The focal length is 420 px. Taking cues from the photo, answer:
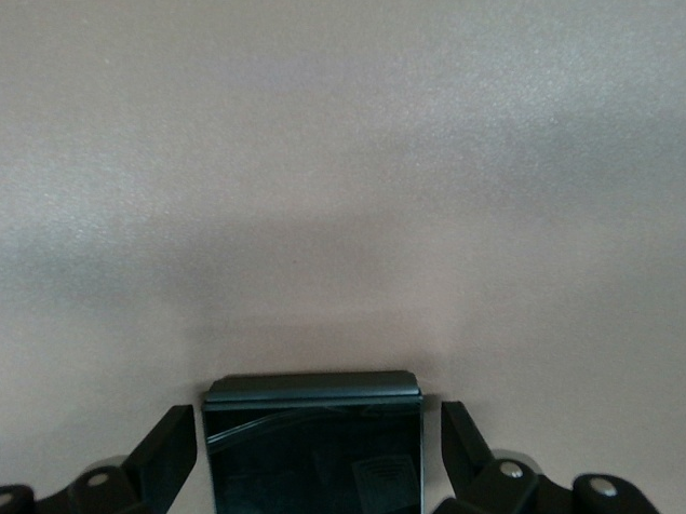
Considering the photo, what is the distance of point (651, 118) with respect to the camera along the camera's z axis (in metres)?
0.13

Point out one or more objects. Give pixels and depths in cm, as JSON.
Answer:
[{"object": "black glossy phone", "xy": [311, 451], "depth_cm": 13.4}]

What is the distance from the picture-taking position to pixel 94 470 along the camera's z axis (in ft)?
0.34

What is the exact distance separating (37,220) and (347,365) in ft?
0.38

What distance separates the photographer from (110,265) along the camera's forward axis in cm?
14.1

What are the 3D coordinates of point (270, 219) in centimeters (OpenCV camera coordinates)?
(-2.4, -1.2, 13.8)

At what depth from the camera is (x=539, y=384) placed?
0.485ft

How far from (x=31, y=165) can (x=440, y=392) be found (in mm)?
157

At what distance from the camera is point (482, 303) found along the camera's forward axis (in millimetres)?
143

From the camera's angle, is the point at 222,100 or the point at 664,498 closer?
the point at 222,100

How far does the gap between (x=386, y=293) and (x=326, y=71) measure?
0.243 ft

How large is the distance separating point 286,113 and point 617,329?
135mm

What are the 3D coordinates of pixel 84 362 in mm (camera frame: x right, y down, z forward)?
(-91, 37, 147)

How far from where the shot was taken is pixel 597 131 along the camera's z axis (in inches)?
5.24

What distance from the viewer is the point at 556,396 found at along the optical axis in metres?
0.15

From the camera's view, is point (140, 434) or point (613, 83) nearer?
point (613, 83)

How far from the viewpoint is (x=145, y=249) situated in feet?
0.46
